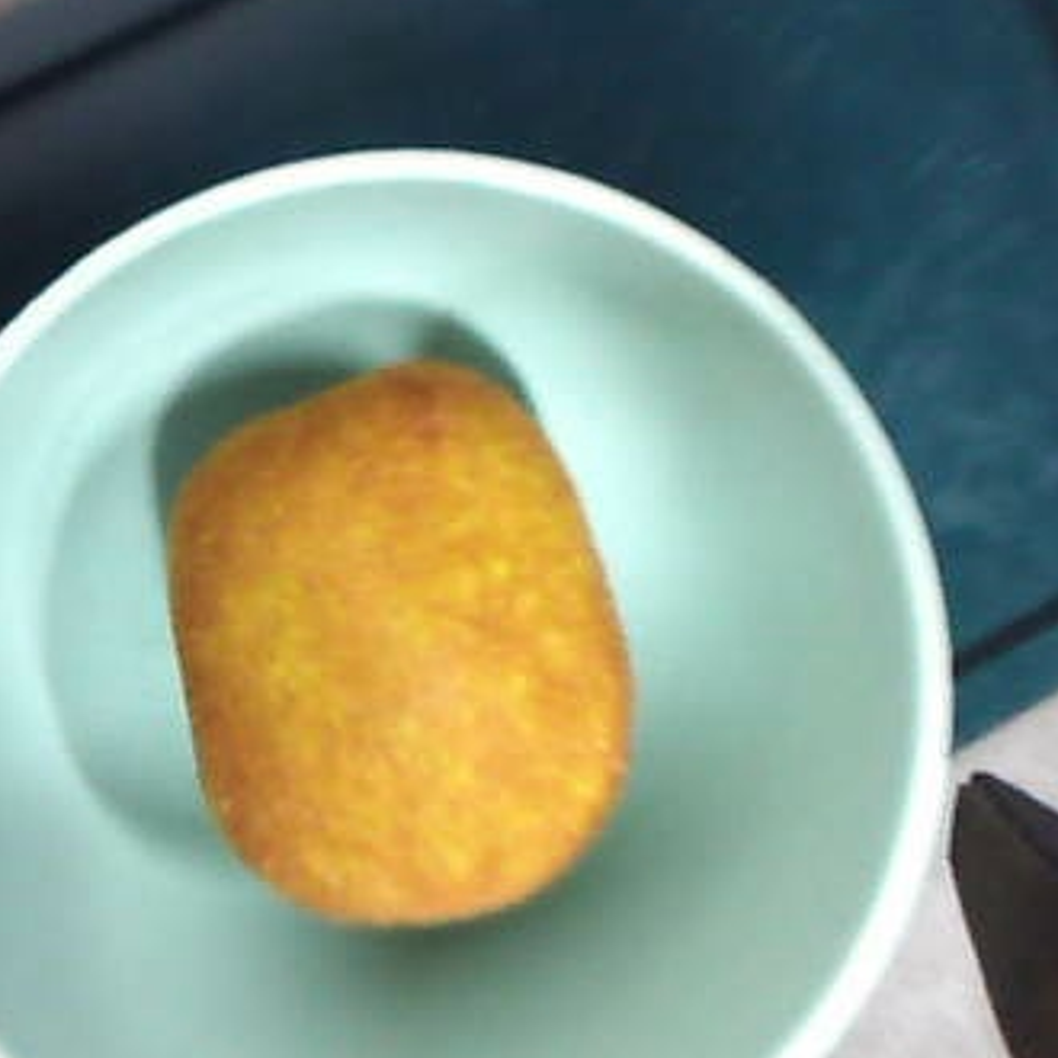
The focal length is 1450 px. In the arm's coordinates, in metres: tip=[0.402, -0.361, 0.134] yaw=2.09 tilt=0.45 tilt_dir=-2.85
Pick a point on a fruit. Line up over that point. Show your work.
Fruit: pixel (402, 646)
Where the gripper would land: (382, 752)
Error right in the image ~ 0.002 m
Error up in the image ~ 0.012 m
Image right, in the arm's axes = (cos(yaw), sin(yaw)) = (cos(2.09), sin(2.09)) = (-0.496, 0.868)
Image up, in the arm's axes = (-sin(yaw), cos(yaw)) = (-0.868, -0.496)
Move = error right * image right + error up * image up = 0.002 * (-0.496, 0.868) + 0.012 * (-0.868, -0.496) = (-0.011, -0.004) m
Goal = tip + move = (0.402, -0.361) + (-0.011, -0.004) = (0.391, -0.365) m
Distance to move = sqrt((-0.011)**2 + (-0.004)**2) = 0.012 m
Lined up before the move (within 0.02 m)? 0.012 < 0.02, so yes
